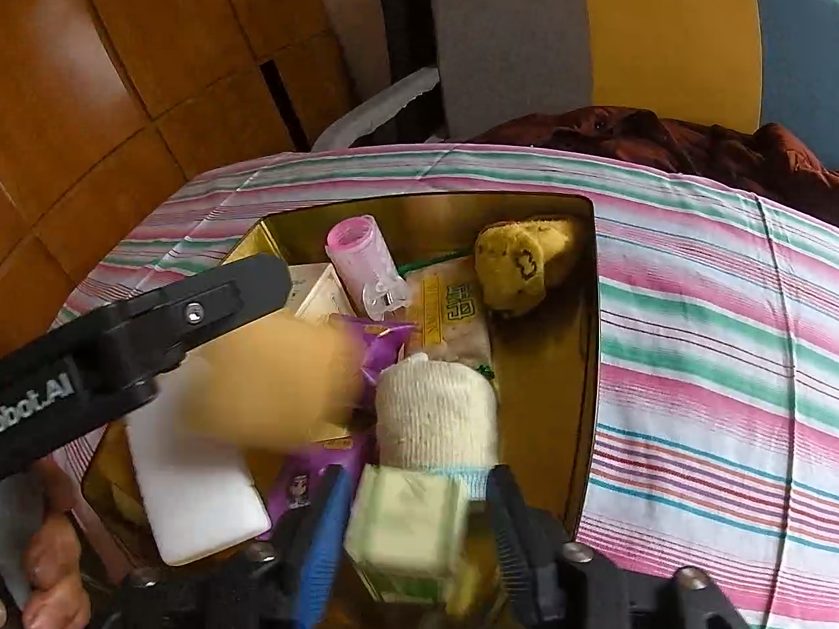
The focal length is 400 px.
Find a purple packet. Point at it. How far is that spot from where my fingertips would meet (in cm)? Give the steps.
Where the fingertips would meet: at (420, 477), depth: about 12.9 cm
Purple packet: at (384, 339), depth: about 22.1 cm
Forward = object depth - fingertip depth = 22.1 - 12.9 = 9.2 cm
Right of the fingertips: about -1.9 cm
Down from the fingertips: about -5.1 cm
Straight-line distance = sqrt(forward^2 + right^2 + down^2) = sqrt(9.2^2 + (-1.9)^2 + (-5.1)^2) = 10.7 cm
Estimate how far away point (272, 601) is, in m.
0.07
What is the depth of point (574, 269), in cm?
22.6
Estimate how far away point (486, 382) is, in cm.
18.7
